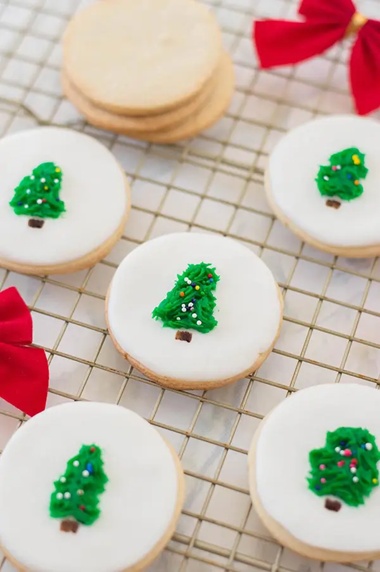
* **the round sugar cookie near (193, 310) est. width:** 7.0 cm
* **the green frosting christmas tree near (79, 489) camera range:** 37.1 cm
